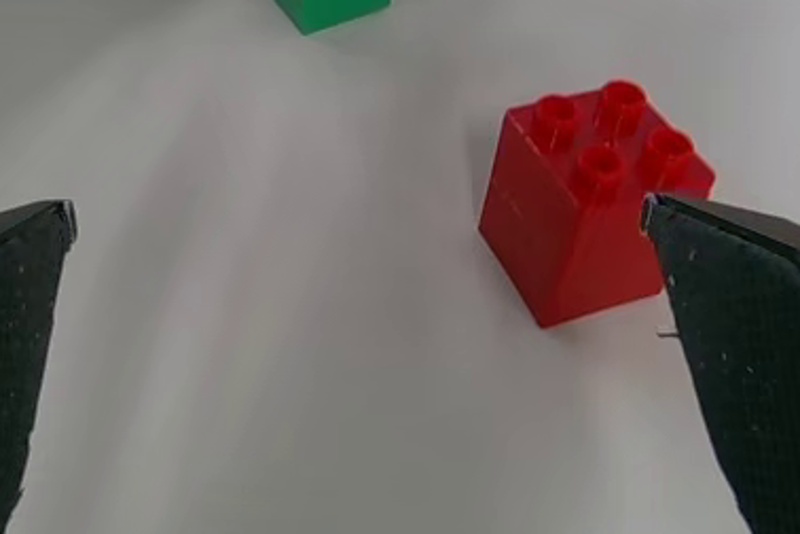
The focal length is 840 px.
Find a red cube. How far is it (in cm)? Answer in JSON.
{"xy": [578, 164], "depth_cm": 15.8}
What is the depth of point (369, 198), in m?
0.211
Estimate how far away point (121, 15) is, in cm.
27.3
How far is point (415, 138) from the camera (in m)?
0.227
